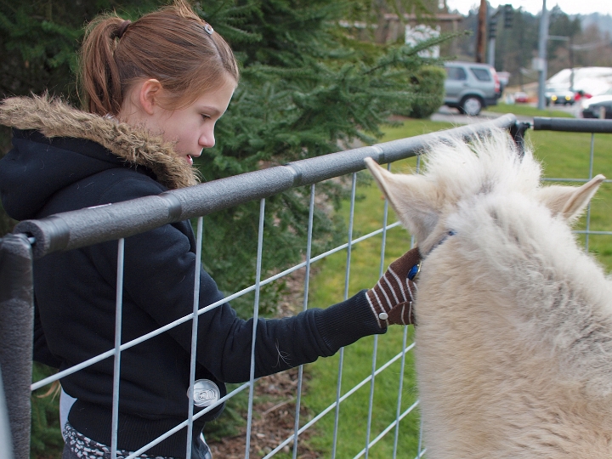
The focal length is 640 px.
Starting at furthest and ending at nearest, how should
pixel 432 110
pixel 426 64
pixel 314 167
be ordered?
pixel 432 110, pixel 426 64, pixel 314 167

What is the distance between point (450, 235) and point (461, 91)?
27092 mm

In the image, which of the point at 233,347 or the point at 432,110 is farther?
the point at 432,110

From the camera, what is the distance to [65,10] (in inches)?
125

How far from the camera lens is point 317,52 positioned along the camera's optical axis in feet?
12.4

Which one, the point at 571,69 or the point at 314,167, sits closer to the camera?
the point at 314,167

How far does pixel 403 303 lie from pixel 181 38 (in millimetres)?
1003

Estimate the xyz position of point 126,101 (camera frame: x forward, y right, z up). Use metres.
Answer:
(1.88, -0.53, 0.37)

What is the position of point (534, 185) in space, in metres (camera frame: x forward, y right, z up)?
(1.72, 0.61, 0.12)

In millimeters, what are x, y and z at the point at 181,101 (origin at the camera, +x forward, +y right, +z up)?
(1856, -360, 370)

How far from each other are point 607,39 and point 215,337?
70.4 meters

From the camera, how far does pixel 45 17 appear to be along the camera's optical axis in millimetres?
3029

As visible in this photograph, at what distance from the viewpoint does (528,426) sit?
1382 mm

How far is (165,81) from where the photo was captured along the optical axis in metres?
1.84

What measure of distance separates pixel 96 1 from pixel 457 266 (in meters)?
2.37

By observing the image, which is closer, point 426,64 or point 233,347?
point 233,347

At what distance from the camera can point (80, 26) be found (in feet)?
10.2

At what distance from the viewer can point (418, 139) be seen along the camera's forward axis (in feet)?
7.48

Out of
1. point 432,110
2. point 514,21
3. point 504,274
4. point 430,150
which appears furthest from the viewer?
point 514,21

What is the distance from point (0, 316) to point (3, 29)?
240cm

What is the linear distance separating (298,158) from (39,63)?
145 centimetres

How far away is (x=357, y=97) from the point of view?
10.3 ft

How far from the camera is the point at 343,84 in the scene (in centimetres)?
310
